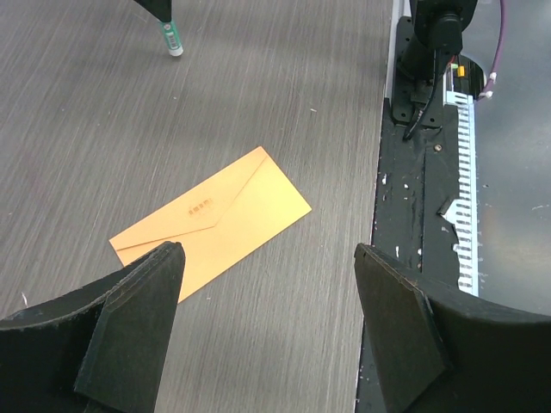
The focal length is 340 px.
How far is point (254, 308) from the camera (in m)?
0.375
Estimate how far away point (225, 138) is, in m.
0.450
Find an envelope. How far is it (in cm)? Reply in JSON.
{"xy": [247, 202], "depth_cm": 41.6}
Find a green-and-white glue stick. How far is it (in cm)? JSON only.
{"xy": [169, 27], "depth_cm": 44.5}
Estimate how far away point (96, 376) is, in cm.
7.5
